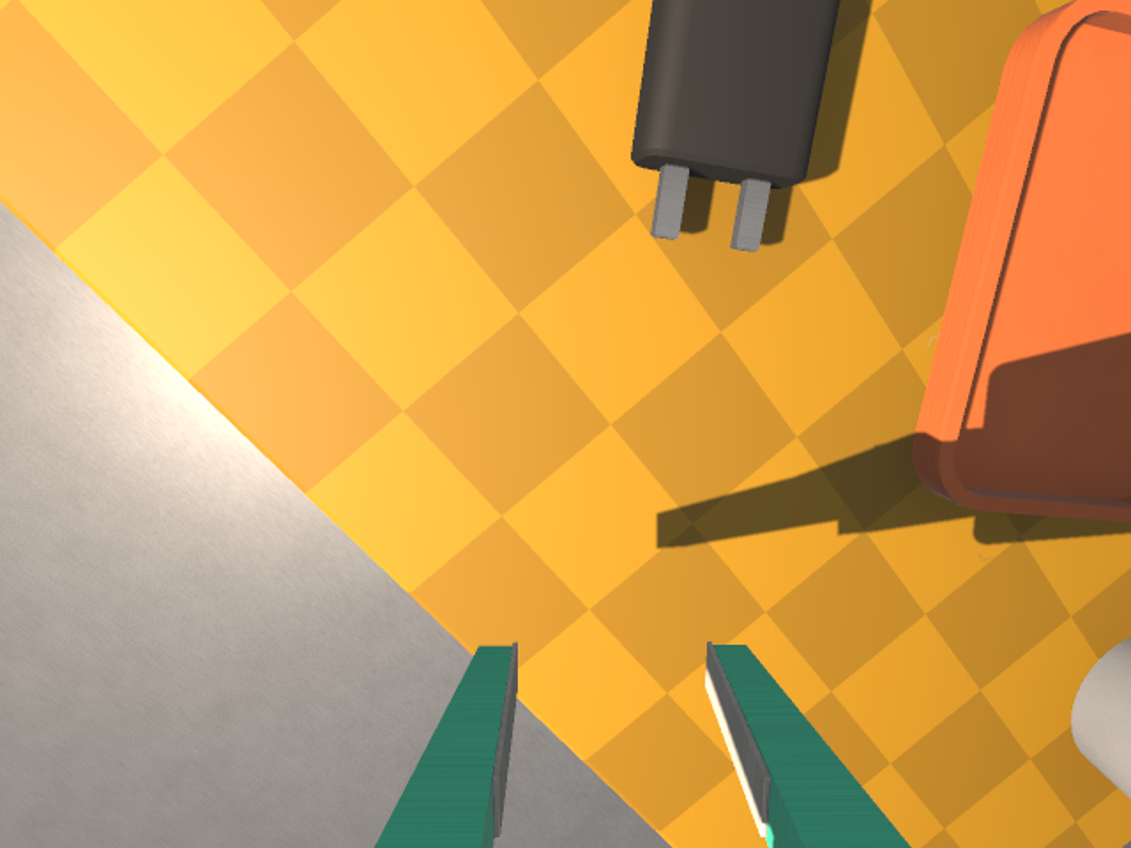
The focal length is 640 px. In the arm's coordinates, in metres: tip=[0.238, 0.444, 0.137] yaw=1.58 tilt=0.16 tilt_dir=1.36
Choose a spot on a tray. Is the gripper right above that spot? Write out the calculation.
Tray: pixel (1048, 287)
Going straight down, the gripper lands at: (567, 551)
Offset right in the image ~ 0.145 m
Offset up in the image ~ 0.078 m
Image right, in the arm's axes = (cos(yaw), sin(yaw)) = (cos(1.58), sin(1.58)) = (-0.009, 1.000)
Image up, in the arm's axes = (-sin(yaw), cos(yaw)) = (-1.000, -0.009)
Move = offset right * image right + offset up * image up = 0.145 * (-0.009, 1.000) + 0.078 * (-1.000, -0.009) = (-0.079, 0.144) m
Goal = tip + move = (0.238, 0.444) + (-0.079, 0.144) = (0.159, 0.588) m
Distance to move = sqrt((-0.079)**2 + 0.144**2) = 0.164 m
Lined up (within 0.02 m)? 0.164 >= 0.02, so no
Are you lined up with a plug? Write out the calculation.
Plug: pixel (730, 101)
Going straight down, the gripper lands at: (567, 551)
Offset right in the image ~ 0.034 m
Offset up in the image ~ 0.120 m
Image right, in the arm's axes = (cos(yaw), sin(yaw)) = (cos(1.58), sin(1.58)) = (-0.009, 1.000)
Image up, in the arm's axes = (-sin(yaw), cos(yaw)) = (-1.000, -0.009)
Move = offset right * image right + offset up * image up = 0.034 * (-0.009, 1.000) + 0.120 * (-1.000, -0.009) = (-0.120, 0.033) m
Goal = tip + move = (0.238, 0.444) + (-0.120, 0.033) = (0.118, 0.477) m
Distance to move = sqrt((-0.120)**2 + 0.033**2) = 0.124 m
Lined up (within 0.02 m)? 0.124 >= 0.02, so no
